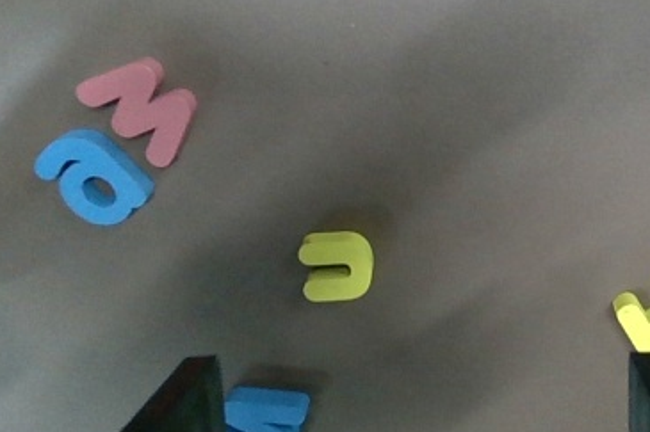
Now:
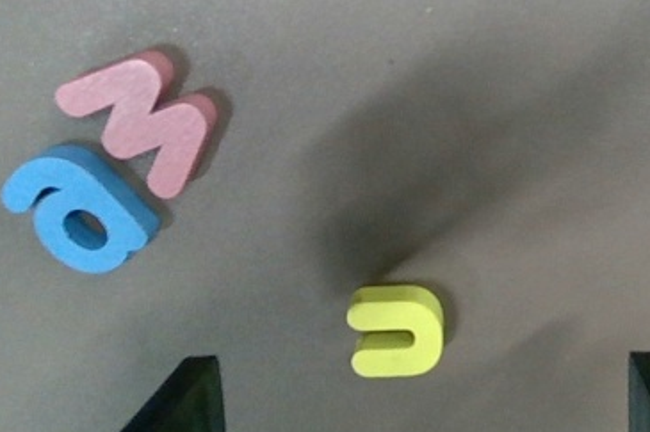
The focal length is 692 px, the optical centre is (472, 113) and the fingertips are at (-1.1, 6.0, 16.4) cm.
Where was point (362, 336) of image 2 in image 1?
[311, 269]
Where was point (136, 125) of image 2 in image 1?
[137, 112]
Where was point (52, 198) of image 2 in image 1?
[73, 168]
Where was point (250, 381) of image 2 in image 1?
[226, 307]
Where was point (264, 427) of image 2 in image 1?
[238, 344]
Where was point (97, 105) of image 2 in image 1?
[108, 98]
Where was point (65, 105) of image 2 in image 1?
[83, 98]
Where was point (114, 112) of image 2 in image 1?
[121, 103]
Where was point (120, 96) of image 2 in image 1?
[125, 91]
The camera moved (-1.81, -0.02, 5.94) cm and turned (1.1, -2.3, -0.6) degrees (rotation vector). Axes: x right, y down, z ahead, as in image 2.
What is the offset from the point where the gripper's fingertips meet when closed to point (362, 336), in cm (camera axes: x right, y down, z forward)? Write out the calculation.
Match in image 1: (311, 269)
Lens distortion: small
With the camera's turn undone = (311, 269) rotated by (-1.1, 2.3, 0.6) degrees = (338, 280)
Parallax in y = 280 - 336 = -56 px
Pixels from centre = 280 - 113 = 167 px
Depth = (focal length * move down - pixels from centre * move ahead) / parallax = (692 * (-0.02) - 167 * 5.94) / (-56) = (-13.84 - 991.98) / (-56) = -1005.82 / (-56) = 18.0 cm
Right of the camera = (x - centre x) * depth / focal length = (362 - 472) * 18.0 / 692 = -2.9 cm
Down from the camera = (y - centre y) * depth / focal length = (336 - 113) * 18.0 / 692 = 5.8 cm
Offset = (right, down, depth) - fingertips = (-2.9, 5.8, 18.0) - (-1.1, 6.0, 16.4) = (-1.8, -0.2, 1.6) cm
Between the fingers? no
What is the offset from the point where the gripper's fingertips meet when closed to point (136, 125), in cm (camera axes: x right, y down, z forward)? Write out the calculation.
Match in image 1: (137, 112)
Lens distortion: small
With the camera's turn undone = (137, 112) rotated by (-1.1, 2.3, 0.6) degrees = (171, 122)
Parallax in x = 171 - 136 = 35 px
Pixels from centre = 171 - 472 = -301 px
Depth = (focal length * move right - pixels from centre * move ahead) / parallax = (692 * (-1.81) - (-301) * 5.94) / 35 = (-1252.52 - (-1787.94)) / 35 = 535.42 / 35 = 15.3 cm
Right of the camera = (x - centre x) * depth / focal length = (136 - 472) * 15.3 / 692 = -7.4 cm
Down from the camera = (y - centre y) * depth / focal length = (125 - 113) * 15.3 / 692 = 0.3 cm
Offset = (right, down, depth) - fingertips = (-7.4, 0.3, 15.3) - (-1.1, 6.0, 16.4) = (-6.3, -5.7, -1.1) cm
Between the fingers? no
